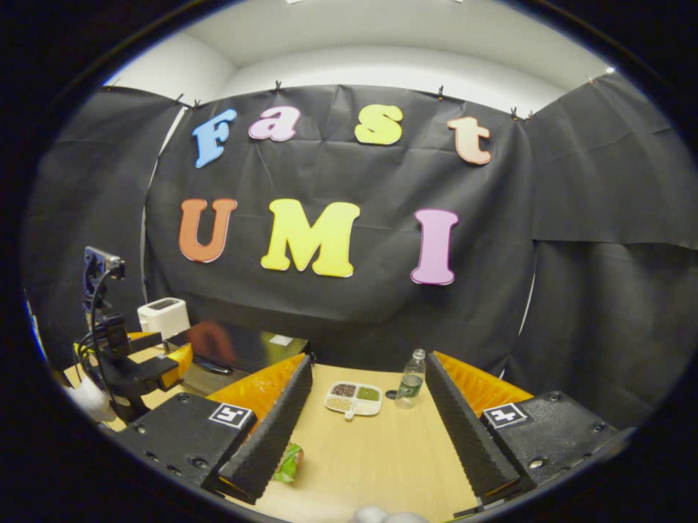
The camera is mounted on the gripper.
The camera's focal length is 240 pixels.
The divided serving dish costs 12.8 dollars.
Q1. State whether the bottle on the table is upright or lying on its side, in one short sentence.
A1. The bottle is standing upright.

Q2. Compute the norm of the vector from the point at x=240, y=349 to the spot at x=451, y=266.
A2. approximately 29 inches

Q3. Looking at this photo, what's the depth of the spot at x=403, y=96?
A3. approximately 31 inches

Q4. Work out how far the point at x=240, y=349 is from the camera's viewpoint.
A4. approximately 19 inches

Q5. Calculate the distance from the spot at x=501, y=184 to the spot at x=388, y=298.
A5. approximately 27 inches

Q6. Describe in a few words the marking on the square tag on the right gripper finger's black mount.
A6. Black-and-white fiducial marker pattern

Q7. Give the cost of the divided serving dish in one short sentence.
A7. The divided serving dish costs 12.8 dollars.

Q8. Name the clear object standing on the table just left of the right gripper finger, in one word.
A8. Bottle

